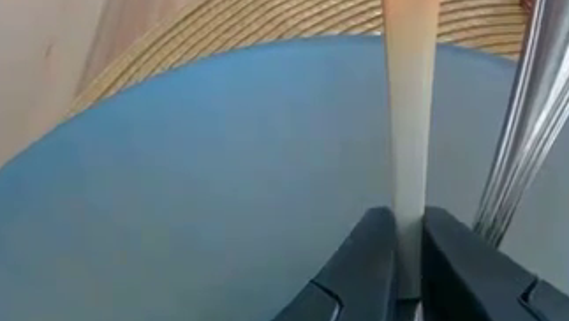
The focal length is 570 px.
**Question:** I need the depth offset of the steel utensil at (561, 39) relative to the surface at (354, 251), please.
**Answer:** 2.7 cm

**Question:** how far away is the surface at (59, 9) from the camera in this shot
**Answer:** 26.9 cm

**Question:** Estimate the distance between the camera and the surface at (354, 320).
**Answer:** 6.5 cm

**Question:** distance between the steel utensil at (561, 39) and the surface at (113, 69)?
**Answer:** 17.9 cm

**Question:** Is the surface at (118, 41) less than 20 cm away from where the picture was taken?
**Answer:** no

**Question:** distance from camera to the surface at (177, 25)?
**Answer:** 24.6 cm

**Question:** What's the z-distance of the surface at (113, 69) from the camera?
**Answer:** 24.0 cm

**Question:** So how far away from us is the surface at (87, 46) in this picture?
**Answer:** 25.2 cm

